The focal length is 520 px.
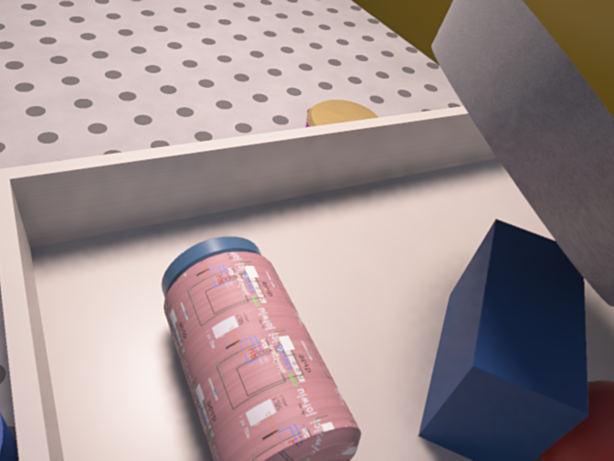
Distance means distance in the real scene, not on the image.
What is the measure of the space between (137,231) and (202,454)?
196 mm

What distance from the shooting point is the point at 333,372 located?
37.8 cm

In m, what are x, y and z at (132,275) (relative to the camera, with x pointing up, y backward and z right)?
(-0.035, -0.406, -0.137)

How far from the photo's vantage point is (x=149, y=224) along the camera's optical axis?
1.459 feet

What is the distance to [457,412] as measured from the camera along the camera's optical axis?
32.3 centimetres

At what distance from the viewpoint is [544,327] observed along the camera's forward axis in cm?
31.9

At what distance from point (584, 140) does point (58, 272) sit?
1.182 ft

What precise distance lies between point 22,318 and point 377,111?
18.88 inches

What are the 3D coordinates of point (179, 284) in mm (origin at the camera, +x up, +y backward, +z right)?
(-34, -327, -80)

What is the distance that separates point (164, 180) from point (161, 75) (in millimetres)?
255

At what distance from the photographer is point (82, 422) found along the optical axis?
1.056 ft

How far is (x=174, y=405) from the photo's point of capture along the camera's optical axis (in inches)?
13.38

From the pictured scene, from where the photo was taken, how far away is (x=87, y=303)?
0.381 metres

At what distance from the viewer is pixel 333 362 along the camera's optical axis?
15.12 inches

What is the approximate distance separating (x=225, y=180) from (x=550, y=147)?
28.1cm

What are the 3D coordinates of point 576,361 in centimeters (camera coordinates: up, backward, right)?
(-7.6, -30.6, 15.6)

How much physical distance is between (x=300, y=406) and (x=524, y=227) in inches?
14.13

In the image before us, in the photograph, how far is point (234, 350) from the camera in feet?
0.950
